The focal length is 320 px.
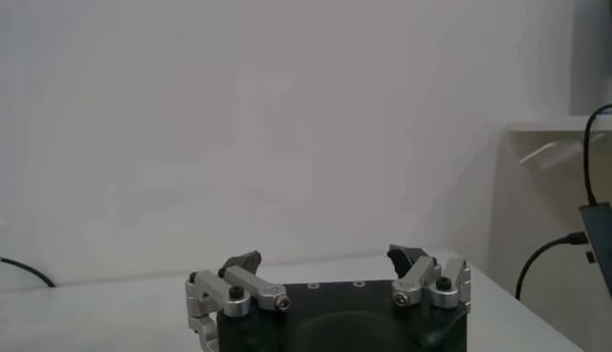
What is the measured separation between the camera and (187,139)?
1.756 feet

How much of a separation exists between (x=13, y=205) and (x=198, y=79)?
0.392 metres

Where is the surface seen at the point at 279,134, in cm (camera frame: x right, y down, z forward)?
(-5.0, -8.1, 53.8)

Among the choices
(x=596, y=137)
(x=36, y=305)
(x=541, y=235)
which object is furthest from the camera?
(x=541, y=235)

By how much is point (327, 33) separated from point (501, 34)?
0.948 feet

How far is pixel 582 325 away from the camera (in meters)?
0.549

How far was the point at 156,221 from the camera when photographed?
1.831 ft

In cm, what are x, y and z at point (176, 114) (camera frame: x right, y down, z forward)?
(-22.2, -11.3, 52.7)

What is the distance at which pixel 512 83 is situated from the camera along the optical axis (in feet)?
1.742

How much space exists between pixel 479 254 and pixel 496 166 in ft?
0.543

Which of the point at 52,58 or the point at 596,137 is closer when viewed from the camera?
the point at 596,137

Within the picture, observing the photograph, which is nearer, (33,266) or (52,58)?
(52,58)

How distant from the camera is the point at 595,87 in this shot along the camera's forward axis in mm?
532

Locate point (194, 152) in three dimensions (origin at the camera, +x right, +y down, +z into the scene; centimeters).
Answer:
(-19.6, -5.0, 54.0)

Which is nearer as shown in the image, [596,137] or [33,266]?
[596,137]

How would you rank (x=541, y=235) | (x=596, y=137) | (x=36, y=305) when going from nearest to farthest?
(x=596, y=137) < (x=36, y=305) < (x=541, y=235)

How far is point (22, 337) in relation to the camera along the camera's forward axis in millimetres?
416

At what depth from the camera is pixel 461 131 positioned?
544 millimetres

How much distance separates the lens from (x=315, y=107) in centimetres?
53.2

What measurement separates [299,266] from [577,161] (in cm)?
46.6

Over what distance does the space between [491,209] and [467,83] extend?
230 mm

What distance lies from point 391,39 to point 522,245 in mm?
435

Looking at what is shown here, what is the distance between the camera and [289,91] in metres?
0.525
